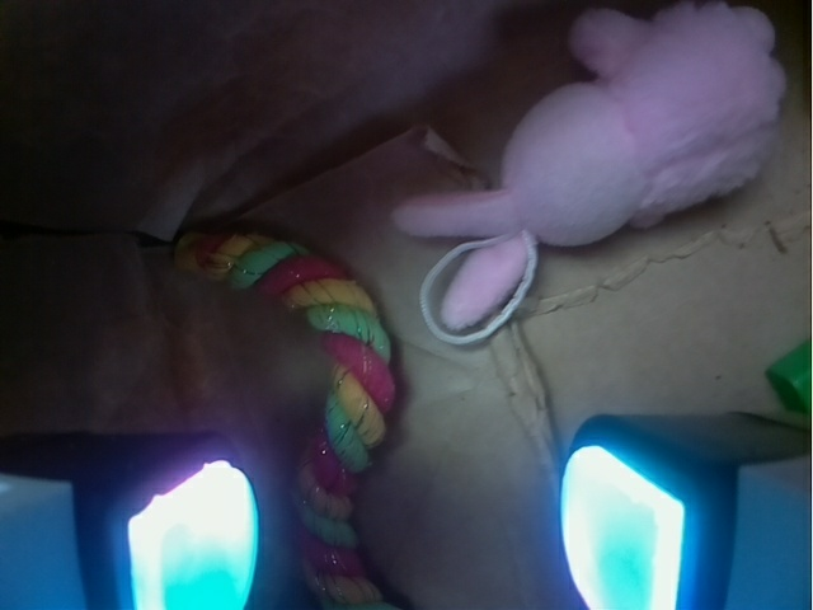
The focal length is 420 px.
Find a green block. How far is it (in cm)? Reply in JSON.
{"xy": [789, 374], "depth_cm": 9.8}
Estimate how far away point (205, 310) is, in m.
0.139
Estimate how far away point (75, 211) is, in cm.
9.6
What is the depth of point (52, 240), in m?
0.094
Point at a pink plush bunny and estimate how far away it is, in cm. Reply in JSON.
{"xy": [673, 126], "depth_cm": 8.2}
